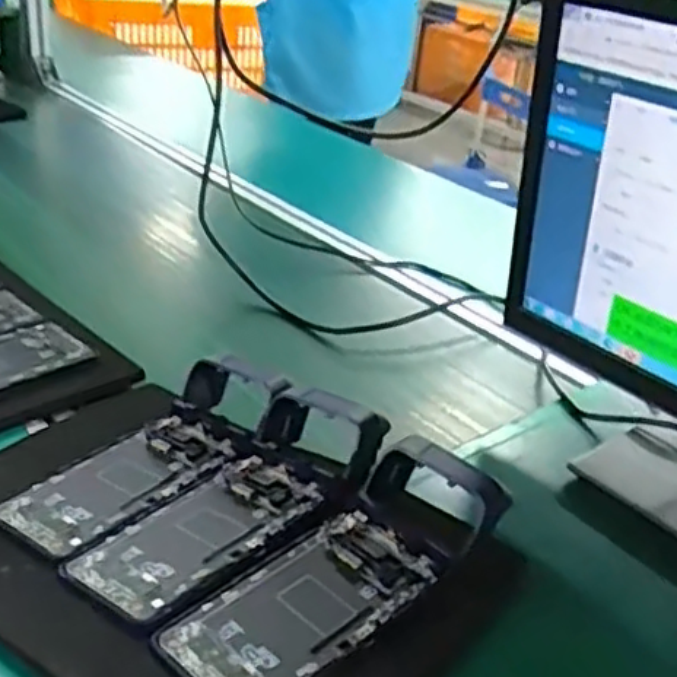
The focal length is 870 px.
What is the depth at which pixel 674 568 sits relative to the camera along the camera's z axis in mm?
602

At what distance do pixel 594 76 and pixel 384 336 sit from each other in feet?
1.094

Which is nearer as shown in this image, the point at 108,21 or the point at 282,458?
the point at 282,458

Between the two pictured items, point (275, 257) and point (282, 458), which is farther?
point (275, 257)

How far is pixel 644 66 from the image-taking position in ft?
1.790

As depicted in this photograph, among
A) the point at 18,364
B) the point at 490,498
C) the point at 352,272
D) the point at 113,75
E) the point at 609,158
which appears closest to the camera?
the point at 490,498

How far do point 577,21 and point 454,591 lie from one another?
36.7 centimetres

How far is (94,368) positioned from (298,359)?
0.704 ft

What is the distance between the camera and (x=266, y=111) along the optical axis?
5.035ft

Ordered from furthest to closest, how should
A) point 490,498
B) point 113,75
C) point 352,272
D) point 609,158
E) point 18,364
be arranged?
point 113,75
point 352,272
point 18,364
point 609,158
point 490,498

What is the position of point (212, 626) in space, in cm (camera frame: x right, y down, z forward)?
(-6.7, 15.3, 45.6)

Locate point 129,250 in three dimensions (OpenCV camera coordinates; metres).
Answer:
(-0.253, -0.106, 1.059)

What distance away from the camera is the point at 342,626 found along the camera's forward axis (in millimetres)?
464

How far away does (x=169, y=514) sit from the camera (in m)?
0.541

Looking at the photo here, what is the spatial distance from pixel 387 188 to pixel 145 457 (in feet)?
4.017

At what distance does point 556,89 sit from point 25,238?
2.218ft

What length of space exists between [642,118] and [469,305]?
0.352 m

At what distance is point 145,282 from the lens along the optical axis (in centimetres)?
107.4

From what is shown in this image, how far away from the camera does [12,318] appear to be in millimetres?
744

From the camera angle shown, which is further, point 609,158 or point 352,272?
point 352,272

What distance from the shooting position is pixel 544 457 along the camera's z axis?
66.0 cm

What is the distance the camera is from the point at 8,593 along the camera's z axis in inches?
19.11

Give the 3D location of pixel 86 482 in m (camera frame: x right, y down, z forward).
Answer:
(-0.166, 0.095, 0.571)
